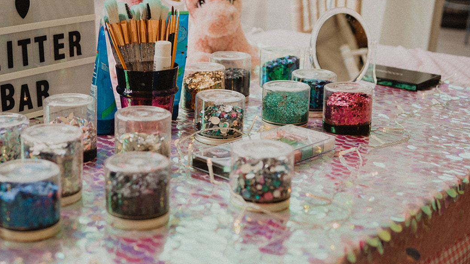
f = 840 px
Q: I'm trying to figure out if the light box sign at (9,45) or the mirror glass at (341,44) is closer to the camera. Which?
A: Of the light box sign at (9,45) and the mirror glass at (341,44), nearest the camera position is the light box sign.
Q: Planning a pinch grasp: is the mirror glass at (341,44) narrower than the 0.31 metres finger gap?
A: Yep
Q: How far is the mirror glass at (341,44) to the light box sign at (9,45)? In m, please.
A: The 3D distance between the mirror glass at (341,44) and the light box sign at (9,45) comes to 0.6 metres.
